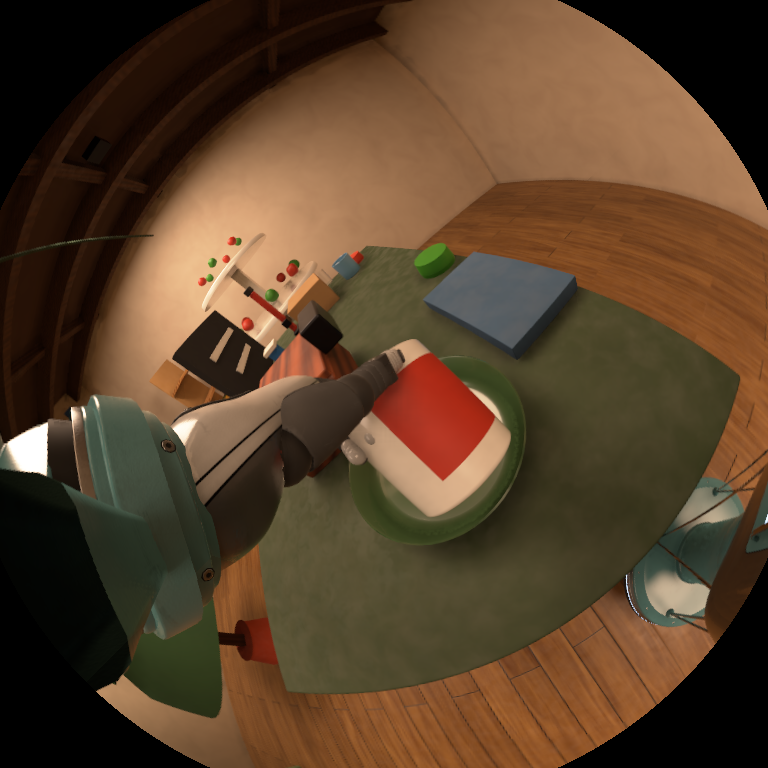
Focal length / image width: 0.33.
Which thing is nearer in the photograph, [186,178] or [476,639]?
[476,639]

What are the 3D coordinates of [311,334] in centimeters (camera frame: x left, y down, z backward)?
(12.8, -8.7, -42.9)

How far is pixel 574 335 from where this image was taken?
0.293 meters

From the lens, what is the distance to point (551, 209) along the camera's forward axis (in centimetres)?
166.5

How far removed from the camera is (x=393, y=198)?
2.530 metres

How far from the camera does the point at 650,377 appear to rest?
187 millimetres

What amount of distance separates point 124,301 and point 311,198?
8.836ft

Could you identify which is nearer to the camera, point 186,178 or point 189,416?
point 189,416

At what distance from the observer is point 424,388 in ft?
0.547

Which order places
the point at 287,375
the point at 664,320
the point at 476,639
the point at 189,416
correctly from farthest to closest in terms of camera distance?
the point at 664,320, the point at 287,375, the point at 476,639, the point at 189,416

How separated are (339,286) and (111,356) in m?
3.695

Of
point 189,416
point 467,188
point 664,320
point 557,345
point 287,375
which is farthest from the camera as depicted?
point 467,188

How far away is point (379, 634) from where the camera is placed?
23.0 centimetres

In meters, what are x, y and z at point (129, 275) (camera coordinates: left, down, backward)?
(3.099, -1.321, -1.762)

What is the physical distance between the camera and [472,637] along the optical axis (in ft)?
0.562

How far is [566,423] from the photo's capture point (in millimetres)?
250

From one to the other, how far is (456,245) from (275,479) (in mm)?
2890

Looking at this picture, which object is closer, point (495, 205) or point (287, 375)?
point (287, 375)

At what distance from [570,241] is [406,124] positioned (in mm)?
2522

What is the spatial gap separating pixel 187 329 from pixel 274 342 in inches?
109.63

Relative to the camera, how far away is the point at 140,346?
2234mm

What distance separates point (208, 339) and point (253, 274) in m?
2.102

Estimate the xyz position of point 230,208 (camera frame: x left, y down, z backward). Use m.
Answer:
(1.694, -1.937, -1.969)
